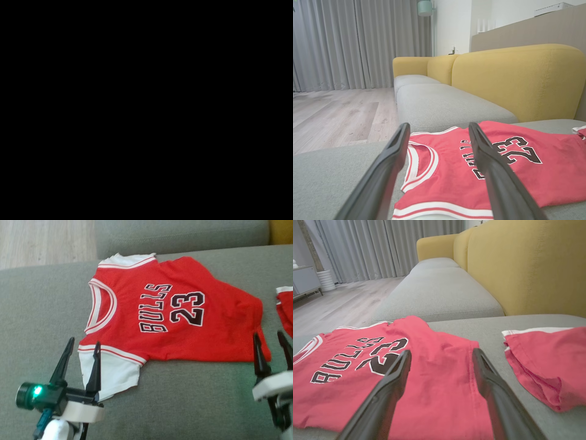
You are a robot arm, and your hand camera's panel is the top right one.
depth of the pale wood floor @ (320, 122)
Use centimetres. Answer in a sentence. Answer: It's about 148 cm away.
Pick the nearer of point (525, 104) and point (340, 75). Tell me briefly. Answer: Point (525, 104), by the look of it.
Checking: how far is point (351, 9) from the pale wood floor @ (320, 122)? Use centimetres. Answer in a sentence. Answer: It's about 258 cm.
